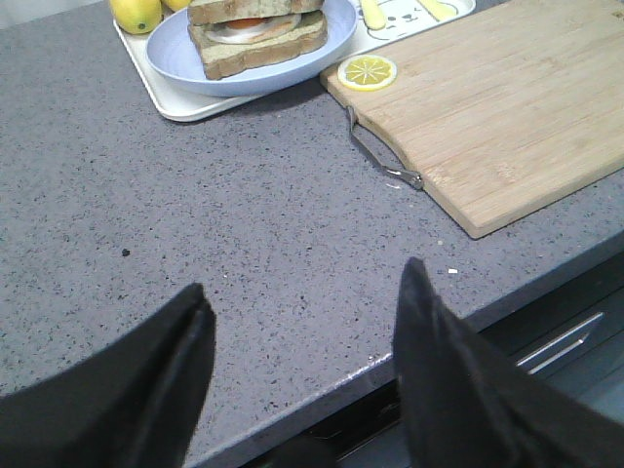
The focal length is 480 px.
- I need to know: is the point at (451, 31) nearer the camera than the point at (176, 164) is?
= No.
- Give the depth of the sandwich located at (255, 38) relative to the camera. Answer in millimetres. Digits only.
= 483
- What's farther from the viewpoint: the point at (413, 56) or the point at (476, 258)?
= point at (413, 56)
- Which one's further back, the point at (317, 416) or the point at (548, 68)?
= point at (548, 68)
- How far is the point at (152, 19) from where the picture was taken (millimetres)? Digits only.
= 570
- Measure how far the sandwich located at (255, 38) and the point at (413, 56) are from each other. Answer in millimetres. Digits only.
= 159
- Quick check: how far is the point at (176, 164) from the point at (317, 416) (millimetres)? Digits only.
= 250
